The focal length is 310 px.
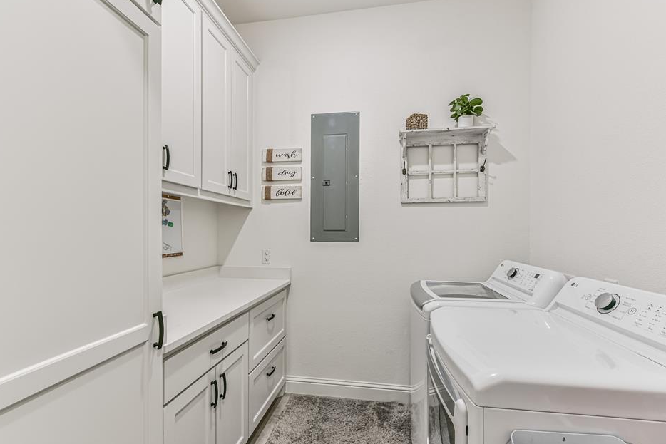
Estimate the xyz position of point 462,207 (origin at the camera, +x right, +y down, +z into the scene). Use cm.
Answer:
(87, -9, 207)

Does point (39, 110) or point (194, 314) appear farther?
point (194, 314)

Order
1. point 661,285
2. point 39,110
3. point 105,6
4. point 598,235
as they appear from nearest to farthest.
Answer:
1. point 39,110
2. point 105,6
3. point 661,285
4. point 598,235

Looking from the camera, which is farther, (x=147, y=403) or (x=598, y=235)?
(x=598, y=235)

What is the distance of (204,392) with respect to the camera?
1.27m

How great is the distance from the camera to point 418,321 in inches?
59.9

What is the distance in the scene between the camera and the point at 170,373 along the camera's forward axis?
107 cm

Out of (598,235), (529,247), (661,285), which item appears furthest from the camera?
(529,247)

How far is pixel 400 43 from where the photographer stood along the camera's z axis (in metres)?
2.16

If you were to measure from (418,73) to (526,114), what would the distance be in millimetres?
753

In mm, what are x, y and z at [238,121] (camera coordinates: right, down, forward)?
(-629, -670, 2068)

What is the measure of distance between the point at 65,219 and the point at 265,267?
1.63 m

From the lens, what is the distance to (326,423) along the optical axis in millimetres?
1905

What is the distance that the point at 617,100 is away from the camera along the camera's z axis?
126 cm

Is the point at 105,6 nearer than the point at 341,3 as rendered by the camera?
Yes

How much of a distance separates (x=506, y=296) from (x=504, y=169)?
2.89 ft

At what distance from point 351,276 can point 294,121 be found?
1205mm

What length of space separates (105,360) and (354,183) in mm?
1703

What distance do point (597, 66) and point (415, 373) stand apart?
1668mm

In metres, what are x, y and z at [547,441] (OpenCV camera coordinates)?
(0.48, 0.49, 0.69)

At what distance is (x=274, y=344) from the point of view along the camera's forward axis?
2.04 m

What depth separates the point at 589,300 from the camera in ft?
3.71

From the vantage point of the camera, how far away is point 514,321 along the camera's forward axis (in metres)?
1.10
